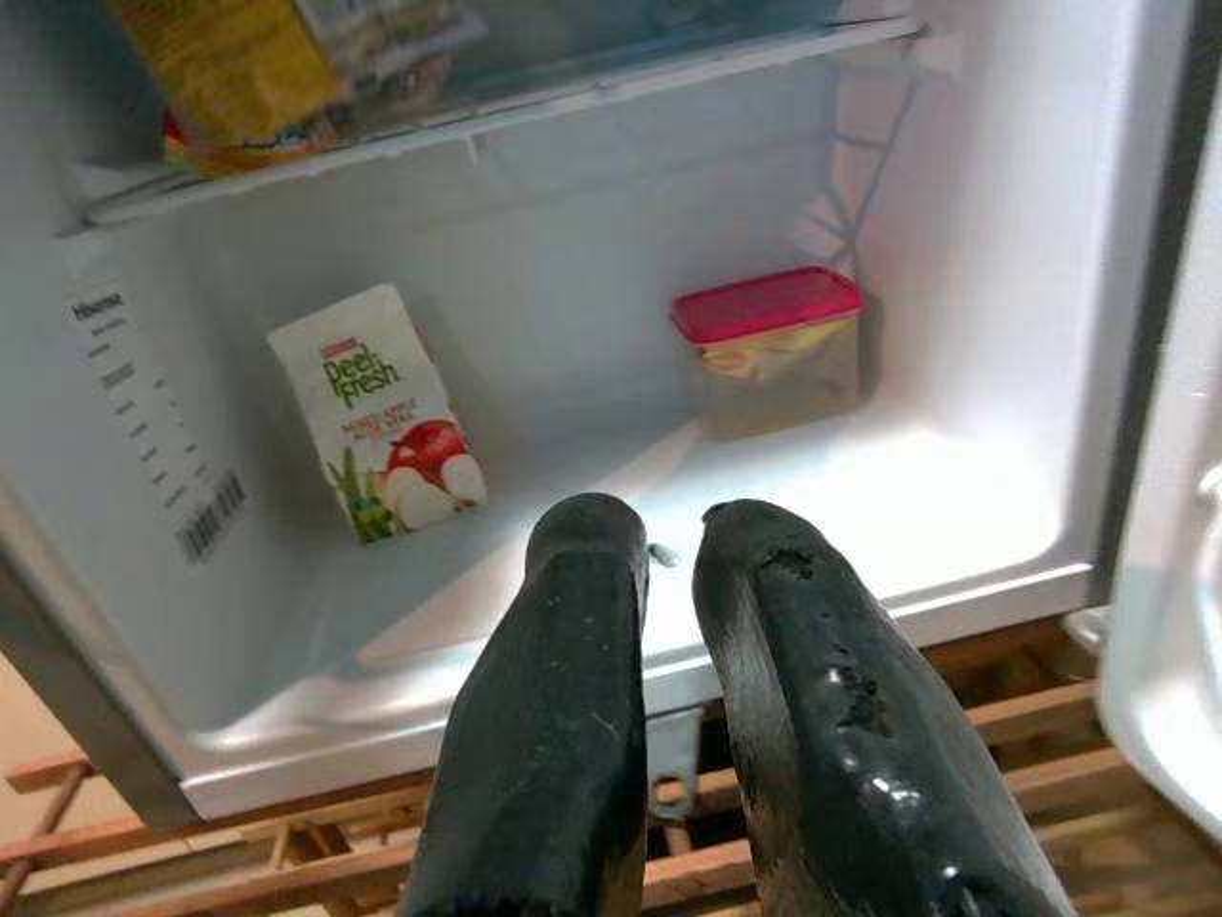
Query: How long does the packet at [401, 467] measure from end to end in centimetres? Number only.
Result: 12
Query: Measure the width of the packet at [401, 467] from the image. In centimetres, please. Number only.
Result: 7
Query: Ignore everything else; how wide is the red-lidded container in centimetres? Number only.
Result: 9
